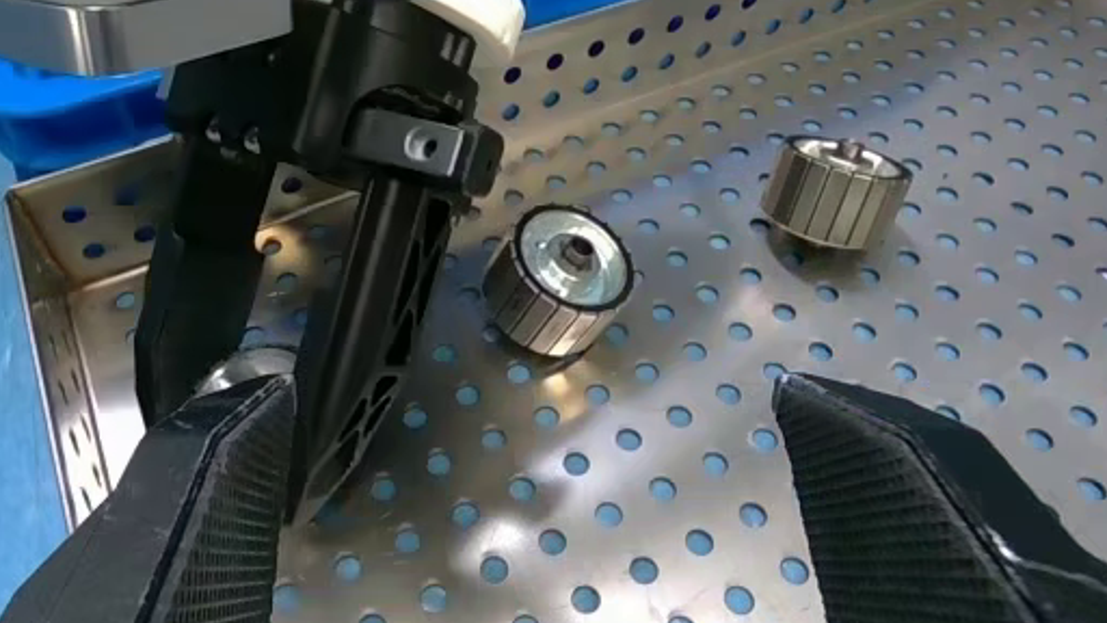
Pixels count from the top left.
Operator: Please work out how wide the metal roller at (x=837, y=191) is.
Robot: Looks like 0.033 m.
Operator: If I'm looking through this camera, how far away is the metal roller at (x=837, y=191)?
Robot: Approximately 0.221 m.
